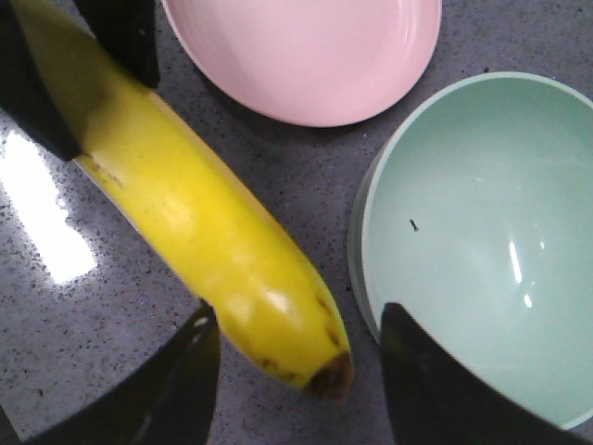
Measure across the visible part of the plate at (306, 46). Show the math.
True size ≈ 16.1 cm
Edge pixels: (195, 63), (428, 63)
Size in pixels = 428 − 195 = 233 px
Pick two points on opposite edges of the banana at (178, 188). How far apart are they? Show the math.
True size ≈ 3.8 cm
Edge pixels: (137, 229), (214, 153)
Size in pixels = √((214 − 137)² + (229 − 153)²) = 108 px
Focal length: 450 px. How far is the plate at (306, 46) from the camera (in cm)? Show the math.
Depth = focal length × true size / size in pixels = 450 × 16.1 / 233 = 31.1 cm
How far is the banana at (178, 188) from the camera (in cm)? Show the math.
Depth = focal length × true size / size in pixels = 450 × 3.8 / 108 = 15.8 cm
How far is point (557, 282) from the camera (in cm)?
31.7
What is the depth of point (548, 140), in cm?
29.4
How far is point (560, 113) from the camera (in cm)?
27.6
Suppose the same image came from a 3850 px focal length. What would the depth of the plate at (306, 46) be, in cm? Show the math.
Depth = focal length × true size / size in pixels = 3850 × 16.1 / 233 = 266.0 cm
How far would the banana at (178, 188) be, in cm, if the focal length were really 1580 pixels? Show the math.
Depth = focal length × true size / size in pixels = 1580 × 3.8 / 108 = 55.6 cm
